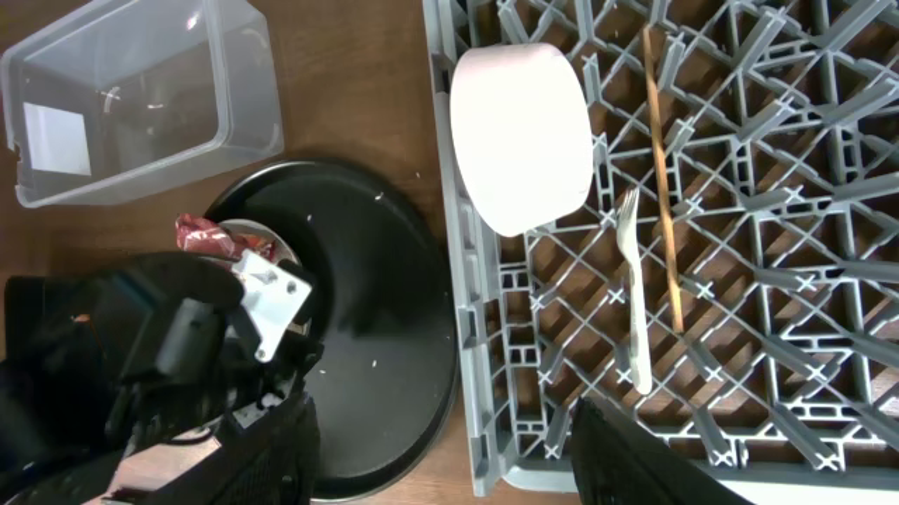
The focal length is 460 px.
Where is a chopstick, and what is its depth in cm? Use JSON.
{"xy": [660, 167], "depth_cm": 35.8}
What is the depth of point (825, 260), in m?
0.329
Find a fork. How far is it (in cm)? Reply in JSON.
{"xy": [635, 309], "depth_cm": 35.7}
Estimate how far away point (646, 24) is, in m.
0.360
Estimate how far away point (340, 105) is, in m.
0.483
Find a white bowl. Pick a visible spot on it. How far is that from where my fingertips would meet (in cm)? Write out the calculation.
Where the fingertips would meet: at (444, 419), depth: about 9.5 cm
White bowl: at (521, 133), depth: about 23.8 cm
Ahead = object depth - fingertip depth = 23.8 - 9.5 = 14.3 cm
Right of the fingertips: about 4.0 cm
Down from the fingertips: about -9.7 cm
Straight-line distance = sqrt(ahead^2 + right^2 + down^2) = sqrt(14.3^2 + 4.0^2 + (-9.7)^2) = 17.7 cm
